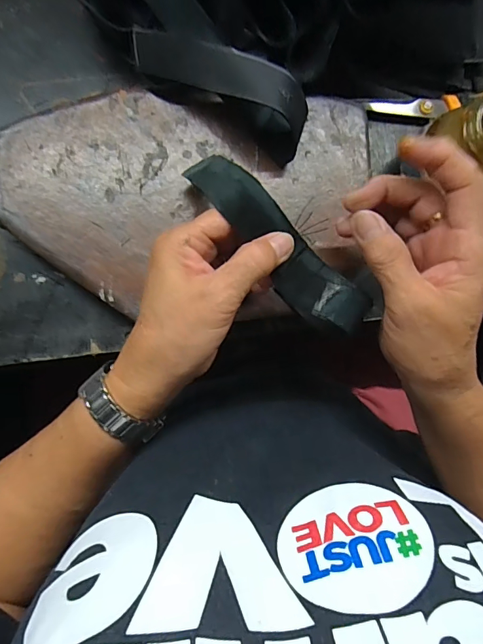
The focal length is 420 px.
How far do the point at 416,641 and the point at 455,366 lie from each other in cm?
13.3

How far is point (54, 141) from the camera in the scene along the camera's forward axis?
0.298 meters

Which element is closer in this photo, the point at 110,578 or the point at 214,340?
the point at 110,578

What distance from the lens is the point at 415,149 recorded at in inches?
8.95

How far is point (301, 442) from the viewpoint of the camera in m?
0.262

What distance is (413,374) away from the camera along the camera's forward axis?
0.799ft

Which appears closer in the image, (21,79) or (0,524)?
(0,524)

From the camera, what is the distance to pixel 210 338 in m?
0.231

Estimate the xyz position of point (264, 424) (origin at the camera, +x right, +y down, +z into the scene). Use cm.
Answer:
(1.6, 6.9, 28.4)

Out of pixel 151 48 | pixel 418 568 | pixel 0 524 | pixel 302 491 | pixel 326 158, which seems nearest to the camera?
pixel 418 568

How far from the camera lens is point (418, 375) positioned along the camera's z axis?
242mm

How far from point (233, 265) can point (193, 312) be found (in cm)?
3.4

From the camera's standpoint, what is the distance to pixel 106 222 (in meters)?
0.298

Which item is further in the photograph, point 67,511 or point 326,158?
point 326,158

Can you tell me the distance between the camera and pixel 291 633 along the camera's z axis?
6.56 inches

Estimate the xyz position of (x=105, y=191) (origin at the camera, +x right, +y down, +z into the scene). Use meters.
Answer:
(-0.097, -0.093, 0.300)

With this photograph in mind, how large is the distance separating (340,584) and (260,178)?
26.3 cm

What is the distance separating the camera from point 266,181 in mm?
318

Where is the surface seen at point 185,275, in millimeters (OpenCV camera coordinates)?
(-31, -26, 235)

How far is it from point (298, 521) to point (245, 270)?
13.2 cm

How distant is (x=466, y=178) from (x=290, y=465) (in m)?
0.183

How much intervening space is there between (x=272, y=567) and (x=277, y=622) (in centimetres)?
2.4

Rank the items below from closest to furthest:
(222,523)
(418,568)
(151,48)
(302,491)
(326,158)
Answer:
1. (418,568)
2. (222,523)
3. (302,491)
4. (151,48)
5. (326,158)
